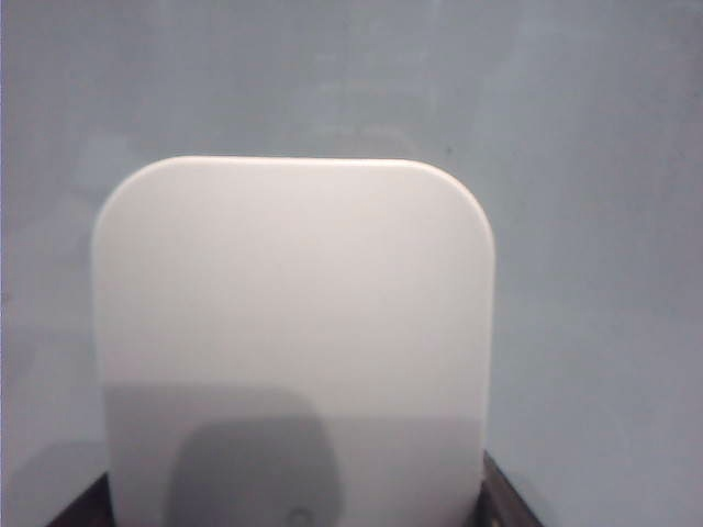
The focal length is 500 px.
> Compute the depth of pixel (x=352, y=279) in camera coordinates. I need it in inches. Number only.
2.9
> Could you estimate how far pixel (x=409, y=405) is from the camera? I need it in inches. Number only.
3.0
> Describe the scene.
A pale, smooth panel with rounded corners fills much of the lower part of the view, with shadows across its bottom. Behind it is a plain grey surface with a few faint marks. Small dark parts show at the bottom edge on both sides of the panel.
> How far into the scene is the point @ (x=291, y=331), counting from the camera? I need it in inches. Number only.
3.0
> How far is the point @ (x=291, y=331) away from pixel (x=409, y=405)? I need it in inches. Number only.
0.8
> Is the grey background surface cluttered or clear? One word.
Clear
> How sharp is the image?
Somewhat soft and blurry
